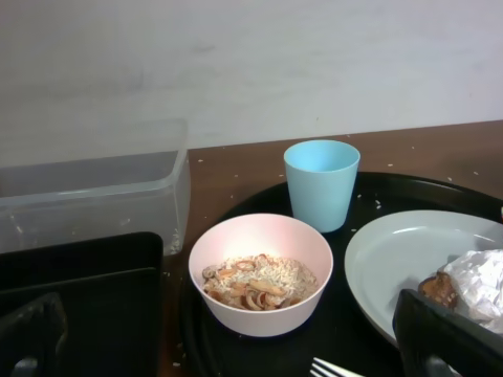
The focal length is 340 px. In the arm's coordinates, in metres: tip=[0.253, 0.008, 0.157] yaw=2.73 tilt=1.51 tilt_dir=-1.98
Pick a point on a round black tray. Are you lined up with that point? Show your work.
Round black tray: at (337, 336)
Where the gripper would land if lowered straight down: below the image
Gap right in the image ≈ 0.068 m
Gap up in the image ≈ 0.108 m
Image right, in the arm's axes = (cos(yaw), sin(yaw)) = (cos(2.73), sin(2.73)) = (-0.916, 0.400)
Image up, in the arm's axes = (-sin(yaw), cos(yaw)) = (-0.400, -0.916)
Move = gap right × image right + gap up × image up = 0.068 × (-0.916, 0.400) + 0.108 × (-0.400, -0.916) = (-0.105, -0.072) m
New position = tip + move = (0.253, 0.008) + (-0.105, -0.072) = (0.148, -0.064) m
Length of the move = √((-0.105)² + (-0.072)²) = 0.127 m
Lined up (within 0.02 m)? 0.127 ≥ 0.02, so no
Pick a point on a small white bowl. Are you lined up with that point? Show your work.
Small white bowl: at (267, 234)
Where the gripper would land if lowered straight down: below the image
Gap right in the image ≈ 0.022 m
Gap up in the image ≈ 0.197 m
Image right, in the arm's axes = (cos(yaw), sin(yaw)) = (cos(2.73), sin(2.73)) = (-0.916, 0.400)
Image up, in the arm's axes = (-sin(yaw), cos(yaw)) = (-0.400, -0.916)
Move = gap right × image right + gap up × image up = 0.022 × (-0.916, 0.400) + 0.197 × (-0.400, -0.916) = (-0.099, -0.172) m
New position = tip + move = (0.253, 0.008) + (-0.099, -0.172) = (0.154, -0.164) m
Length of the move = √((-0.099)² + (-0.172)²) = 0.198 m
Lined up (within 0.02 m)? 0.198 ≥ 0.02, so no
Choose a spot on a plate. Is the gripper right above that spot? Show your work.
Plate: at (412, 241)
Where the gripper would land if lowered straight down: below the image
Gap right in the image ≈ 0.170 m
Gap up in the image ≈ 0.210 m
Image right, in the arm's axes = (cos(yaw), sin(yaw)) = (cos(2.73), sin(2.73)) = (-0.916, 0.400)
Image up, in the arm's axes = (-sin(yaw), cos(yaw)) = (-0.400, -0.916)
Move = gap right × image right + gap up × image up = 0.170 × (-0.916, 0.400) + 0.210 × (-0.400, -0.916) = (-0.240, -0.124) m
New position = tip + move = (0.253, 0.008) + (-0.240, -0.124) = (0.013, -0.116) m
Length of the move = √((-0.240)² + (-0.124)²) = 0.270 m
Lined up (within 0.02 m)? 0.270 ≥ 0.02, so no
